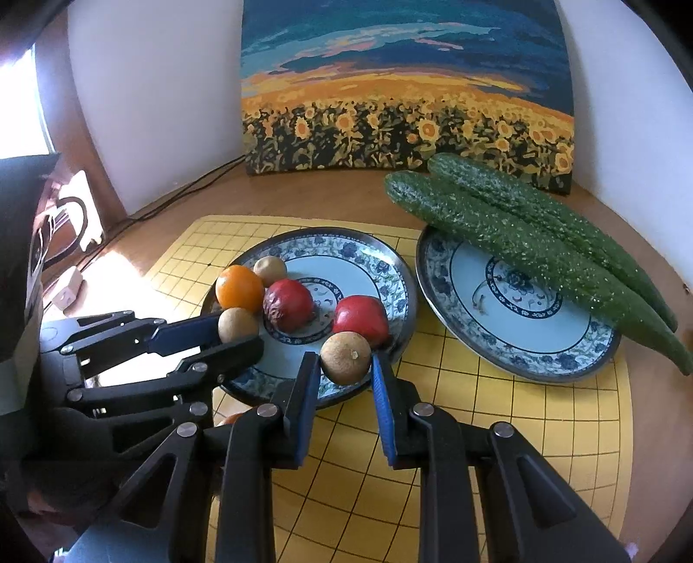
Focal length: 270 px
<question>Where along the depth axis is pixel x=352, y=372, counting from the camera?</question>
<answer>Somewhere near 11 centimetres.</answer>
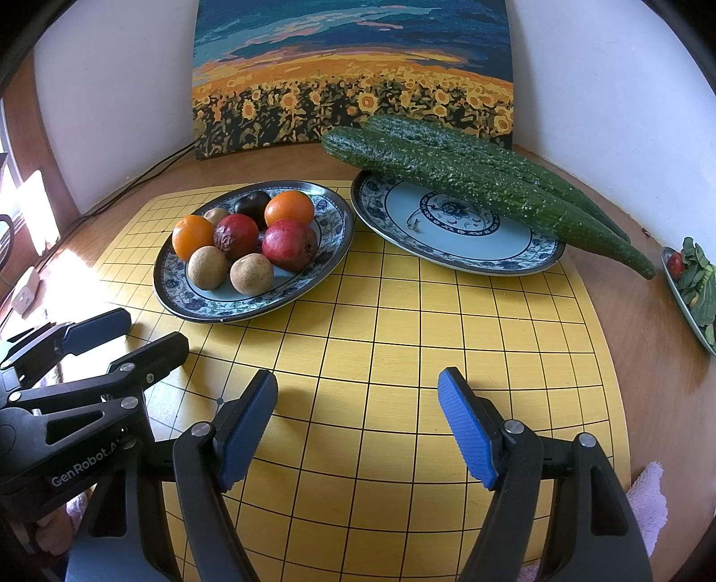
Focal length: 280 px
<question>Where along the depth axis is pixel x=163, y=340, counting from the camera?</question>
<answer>Somewhere near 11 centimetres.</answer>
